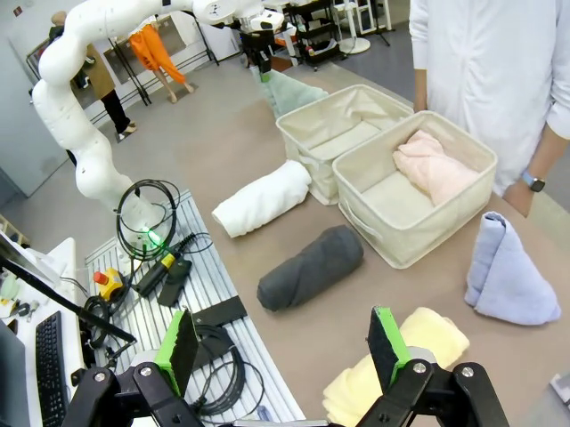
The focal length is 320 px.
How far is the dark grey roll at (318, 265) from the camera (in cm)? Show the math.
True size ≈ 21.3 cm
Edge pixels: (264, 306), (357, 236)
Apparent size = sqrt((357 - 264)^2 + (306 - 236)^2) = 116 px
Depth = focal length * true size / apparent size = 320 * 21.3 / 116 = 58.8 cm
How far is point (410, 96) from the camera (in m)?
2.358
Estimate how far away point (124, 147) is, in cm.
323.0
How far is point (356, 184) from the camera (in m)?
0.698
